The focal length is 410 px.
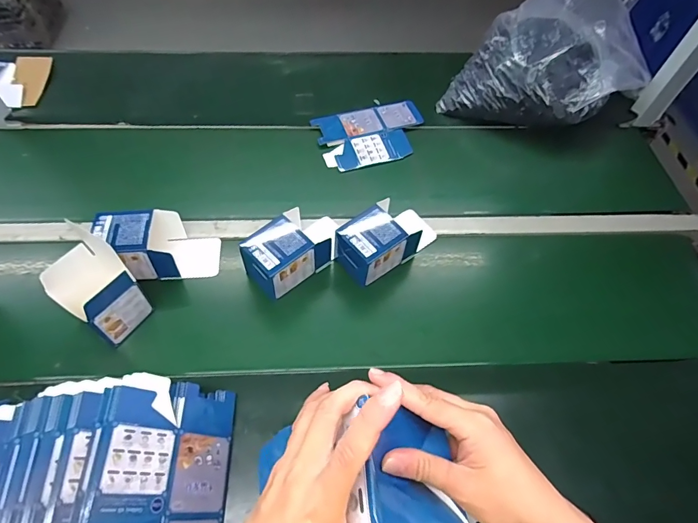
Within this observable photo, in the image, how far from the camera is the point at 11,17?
1687 mm

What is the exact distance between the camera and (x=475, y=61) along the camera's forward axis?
88.0cm

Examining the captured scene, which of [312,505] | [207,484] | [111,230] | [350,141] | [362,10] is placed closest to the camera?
[312,505]

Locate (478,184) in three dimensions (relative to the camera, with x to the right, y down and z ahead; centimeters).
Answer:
(28.0, -16.6, 89.7)

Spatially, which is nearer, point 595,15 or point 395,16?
point 595,15

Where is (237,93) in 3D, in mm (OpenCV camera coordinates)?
(-251, -378, 919)

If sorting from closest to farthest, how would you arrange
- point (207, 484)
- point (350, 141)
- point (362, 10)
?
1. point (207, 484)
2. point (350, 141)
3. point (362, 10)

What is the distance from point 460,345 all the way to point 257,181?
1.580ft

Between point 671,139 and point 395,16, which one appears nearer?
point 671,139

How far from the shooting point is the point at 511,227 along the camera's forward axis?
0.795 metres

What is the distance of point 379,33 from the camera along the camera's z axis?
98.93 inches

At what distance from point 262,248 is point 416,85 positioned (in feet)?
1.844

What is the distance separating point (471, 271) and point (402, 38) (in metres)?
2.290

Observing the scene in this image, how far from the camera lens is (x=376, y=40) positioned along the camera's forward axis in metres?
2.542

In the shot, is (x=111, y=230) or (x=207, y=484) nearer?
(x=207, y=484)

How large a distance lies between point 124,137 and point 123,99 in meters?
0.111

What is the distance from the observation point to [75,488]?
16.03 inches

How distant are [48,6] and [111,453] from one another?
2.285 m

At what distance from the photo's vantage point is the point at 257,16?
237.6cm

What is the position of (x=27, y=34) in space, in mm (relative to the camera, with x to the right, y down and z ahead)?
(-1401, -988, 1754)

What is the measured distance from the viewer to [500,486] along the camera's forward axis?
0.264 m

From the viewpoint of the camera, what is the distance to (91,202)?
0.761 metres

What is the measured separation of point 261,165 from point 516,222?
508 millimetres
